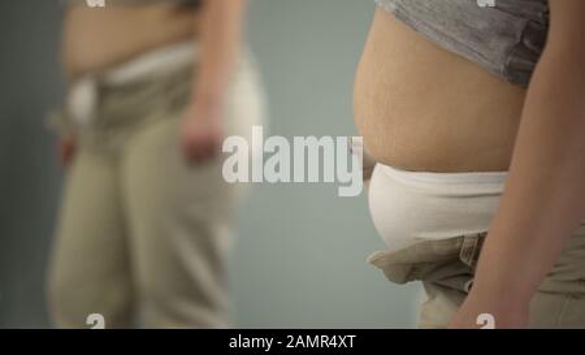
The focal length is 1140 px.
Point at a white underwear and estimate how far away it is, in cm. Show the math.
Pixel: (432, 204)
Endpoints: (369, 208), (498, 199)
Apparent size = √((498 − 369)² + (208 − 199)²) = 129 px
True size ≈ 16.3 cm
Depth = focal length × true size ÷ apparent size = 1140 × 16.3 ÷ 129 = 144.0 cm
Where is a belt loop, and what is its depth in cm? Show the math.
Pixel: (472, 249)
Endpoints: (467, 264), (477, 233)
Apparent size = √((477 − 467)² + (264 − 233)²) = 33 px
True size ≈ 4.2 cm
Depth = focal length × true size ÷ apparent size = 1140 × 4.2 ÷ 33 = 145.1 cm
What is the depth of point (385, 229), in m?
1.470
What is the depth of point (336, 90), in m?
1.506
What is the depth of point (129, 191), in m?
1.496
